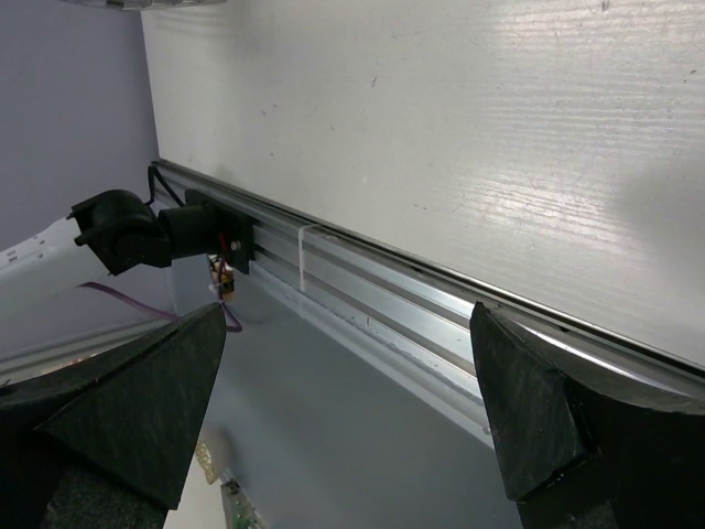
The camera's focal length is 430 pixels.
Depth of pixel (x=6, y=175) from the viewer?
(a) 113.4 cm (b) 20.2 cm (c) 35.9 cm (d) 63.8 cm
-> d
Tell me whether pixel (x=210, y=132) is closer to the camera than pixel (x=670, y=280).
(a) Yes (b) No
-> b
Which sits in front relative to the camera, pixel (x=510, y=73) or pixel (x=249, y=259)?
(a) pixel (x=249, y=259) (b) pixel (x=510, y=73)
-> b
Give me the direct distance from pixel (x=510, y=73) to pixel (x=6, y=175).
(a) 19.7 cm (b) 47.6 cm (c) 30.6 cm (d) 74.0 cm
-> d
